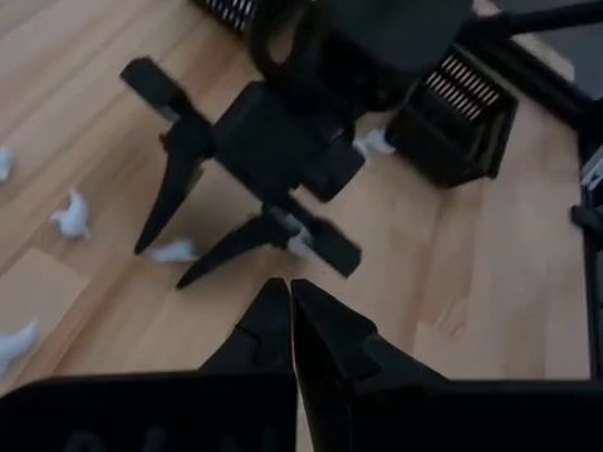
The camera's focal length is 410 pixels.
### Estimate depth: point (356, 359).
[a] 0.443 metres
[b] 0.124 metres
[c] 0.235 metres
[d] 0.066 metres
[d]

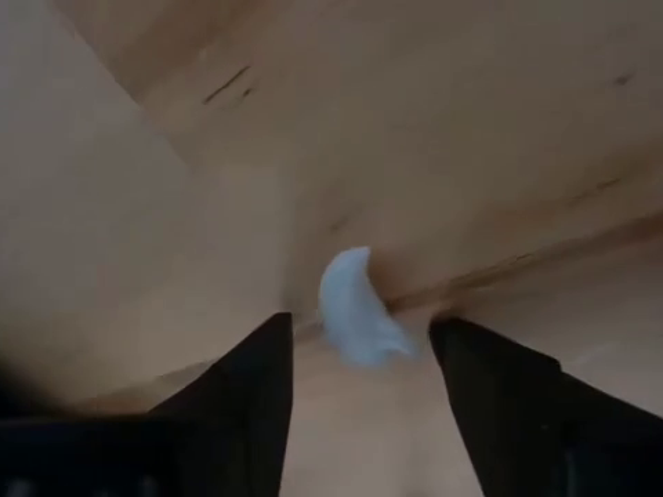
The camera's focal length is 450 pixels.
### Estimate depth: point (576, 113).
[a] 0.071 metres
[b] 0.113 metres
[a]

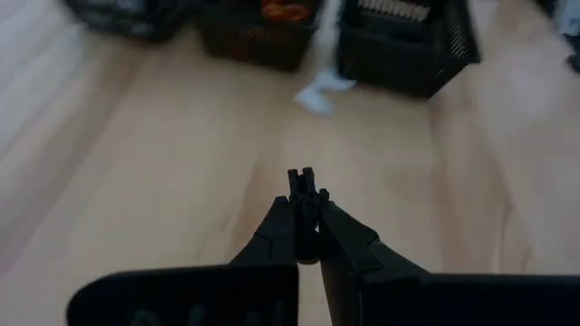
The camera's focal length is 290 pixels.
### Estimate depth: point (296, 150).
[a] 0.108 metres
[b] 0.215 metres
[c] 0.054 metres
[b]

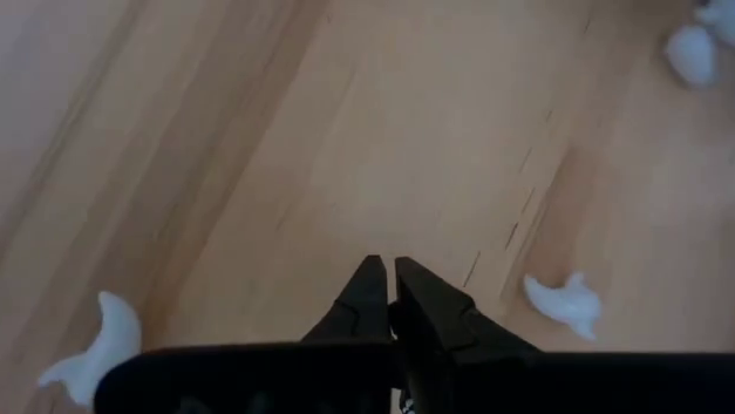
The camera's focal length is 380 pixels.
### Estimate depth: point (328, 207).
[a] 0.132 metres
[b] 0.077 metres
[a]

